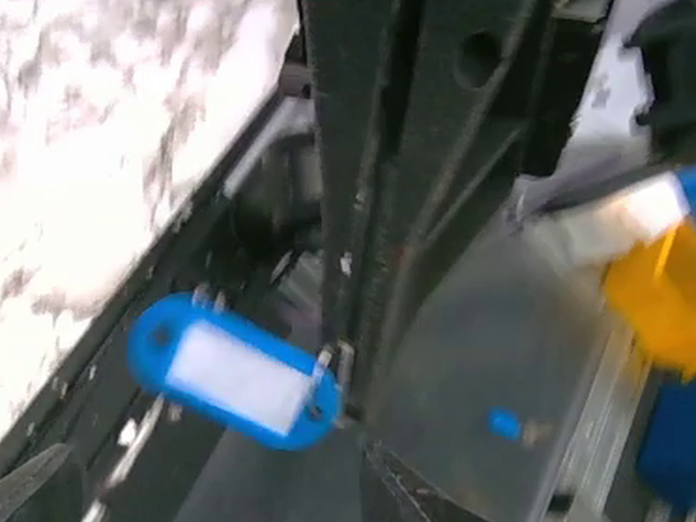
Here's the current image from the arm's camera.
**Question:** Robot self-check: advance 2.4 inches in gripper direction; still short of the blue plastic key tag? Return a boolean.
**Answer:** false

